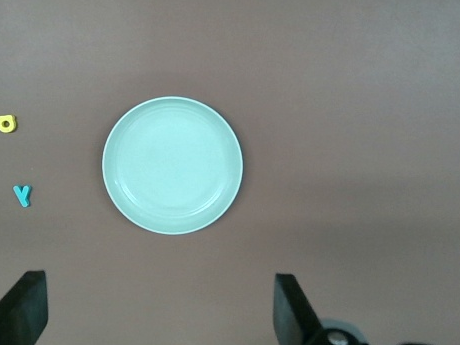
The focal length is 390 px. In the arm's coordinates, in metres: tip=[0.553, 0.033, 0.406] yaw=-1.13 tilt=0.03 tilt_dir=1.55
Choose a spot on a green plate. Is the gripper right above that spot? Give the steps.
Green plate: pixel (172, 157)
Going straight down, the gripper lands at: (187, 154)
Offset right in the picture: about -0.023 m
Offset up in the picture: about -0.005 m
Picture right, in the arm's axes = (cos(yaw), sin(yaw)) = (cos(-1.13), sin(-1.13)) = (0.427, -0.904)
Picture up, in the arm's axes = (-sin(yaw), cos(yaw)) = (0.904, 0.427)
Move = offset right * picture right + offset up * picture up = -0.023 * (0.427, -0.904) + (-0.005) * (0.904, 0.427) = (-0.014, 0.019) m
Target = tip + move = (0.553, 0.033) + (-0.014, 0.019) = (0.539, 0.052) m
Distance to move = sqrt((-0.014)^2 + 0.019^2) = 0.024 m
Lined up (within 0.02 m)? 0.024 >= 0.02, so no
